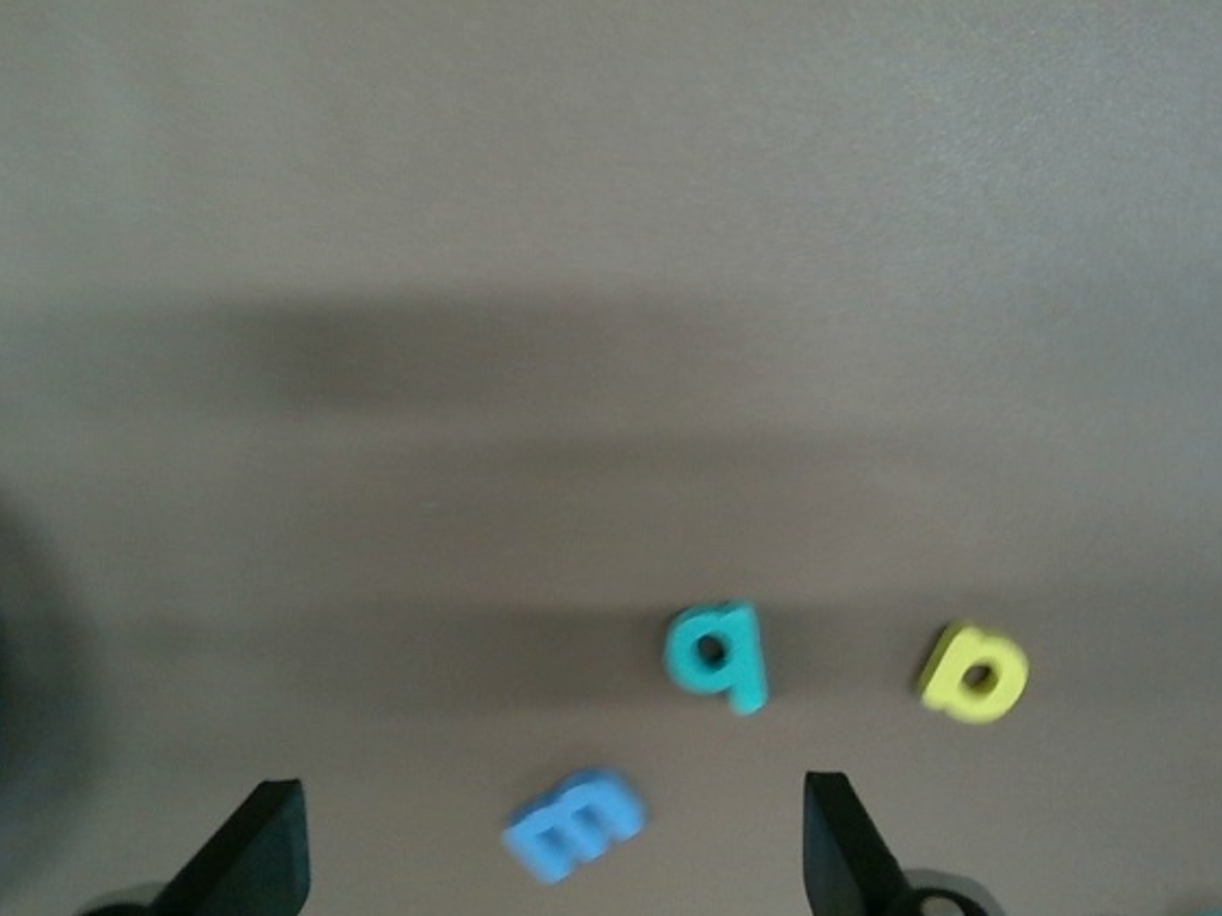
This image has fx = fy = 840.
Does the width of the yellow letter exceed 4.2 centimeters? Write 1 for yes and 0 for no. 0
